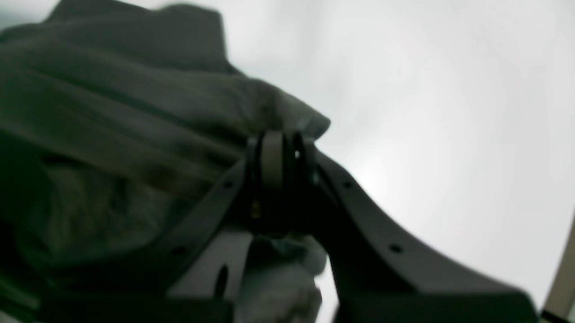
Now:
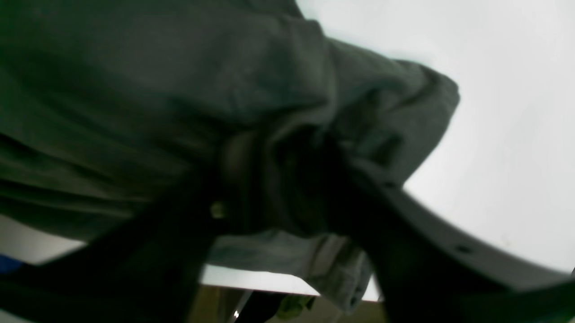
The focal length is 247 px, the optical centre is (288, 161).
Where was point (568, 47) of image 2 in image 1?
[449, 181]
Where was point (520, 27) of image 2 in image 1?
[405, 174]
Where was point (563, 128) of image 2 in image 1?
[470, 236]
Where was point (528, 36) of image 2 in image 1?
[413, 179]
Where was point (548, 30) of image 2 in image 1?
[428, 173]
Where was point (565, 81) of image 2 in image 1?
[456, 203]
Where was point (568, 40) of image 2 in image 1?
[447, 176]
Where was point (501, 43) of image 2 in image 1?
[393, 186]
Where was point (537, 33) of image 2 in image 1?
[420, 176]
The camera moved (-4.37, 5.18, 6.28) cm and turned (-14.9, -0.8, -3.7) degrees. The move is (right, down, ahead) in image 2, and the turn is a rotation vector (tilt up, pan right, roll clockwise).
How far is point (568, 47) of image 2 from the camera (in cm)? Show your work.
Same point in image 1: (449, 181)
Lens distortion: too large to triangulate
Depth by eye ≈ 17.8 cm
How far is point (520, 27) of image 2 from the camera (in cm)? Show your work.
Same point in image 1: (405, 174)
Lens distortion: small
Without the rotation = (405, 174) rotated by (14.9, 0.8, 3.7) degrees = (412, 117)
Shift in x = 412 - 520 = -108 px
Pixels from centre = 412 - 288 = 124 px
Depth = (focal length * move right - pixels from centre * move ahead) / shift = (247 * (-4.37) - 124 * 6.28) / (-108) = (-1079.39 - 778.72) / (-108) = -1858.11 / (-108) = 17.2 cm
